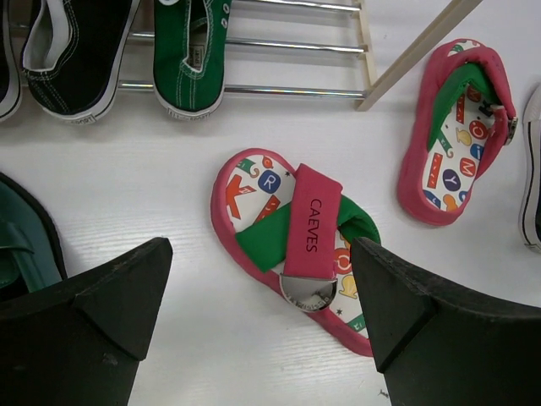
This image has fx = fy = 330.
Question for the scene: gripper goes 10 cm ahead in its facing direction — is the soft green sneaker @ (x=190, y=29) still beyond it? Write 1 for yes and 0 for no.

1

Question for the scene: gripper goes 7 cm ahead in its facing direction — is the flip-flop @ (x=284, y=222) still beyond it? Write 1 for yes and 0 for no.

1

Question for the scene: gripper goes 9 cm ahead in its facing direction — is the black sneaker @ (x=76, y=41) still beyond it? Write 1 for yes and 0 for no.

1

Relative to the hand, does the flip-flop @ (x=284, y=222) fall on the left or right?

right

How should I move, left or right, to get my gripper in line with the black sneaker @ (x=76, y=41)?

left

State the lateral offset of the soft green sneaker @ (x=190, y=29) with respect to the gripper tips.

left: 67 mm

